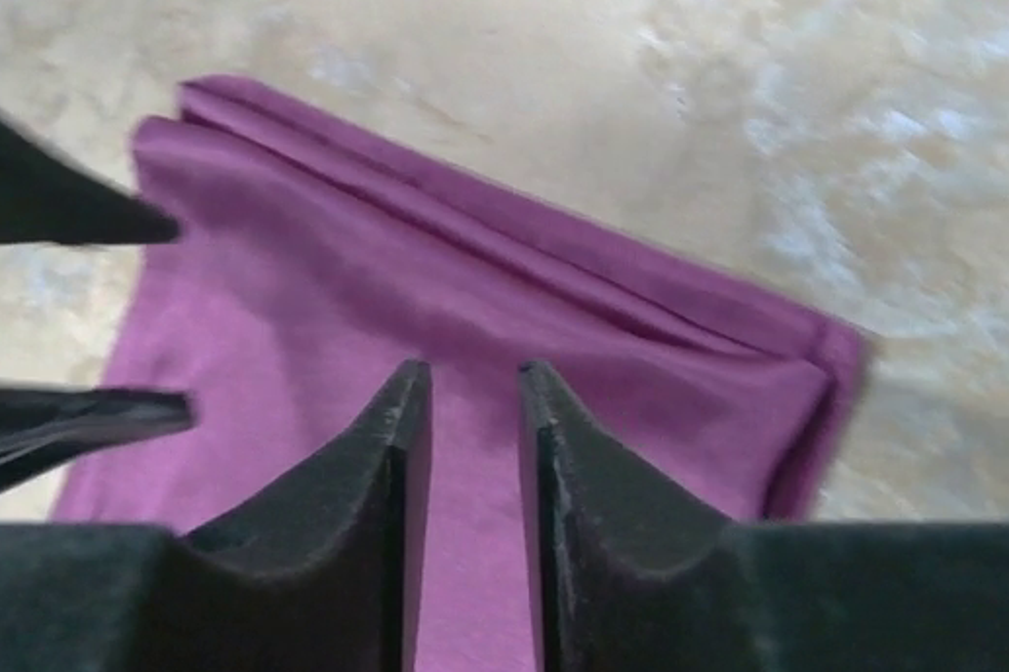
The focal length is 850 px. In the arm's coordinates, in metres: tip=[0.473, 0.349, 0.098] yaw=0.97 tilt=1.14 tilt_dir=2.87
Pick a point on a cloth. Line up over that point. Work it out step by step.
Cloth: at (354, 260)
Where the gripper would land: (641, 384)
Error right in the image ≈ -0.092 m
Error up in the image ≈ 0.039 m
Image right, in the arm's axes = (cos(yaw), sin(yaw)) = (cos(0.97), sin(0.97)) = (0.565, 0.825)
Image up, in the arm's axes = (-sin(yaw), cos(yaw)) = (-0.825, 0.565)
Move = error right * image right + error up * image up = -0.092 * (0.565, 0.825) + 0.039 * (-0.825, 0.565) = (-0.084, -0.054) m
New position = tip + move = (0.473, 0.349) + (-0.084, -0.054) = (0.389, 0.295) m
Distance to move = sqrt((-0.084)^2 + (-0.054)^2) = 0.100 m
Lined up before the move (within 0.02 m)? 0.100 >= 0.02, so no
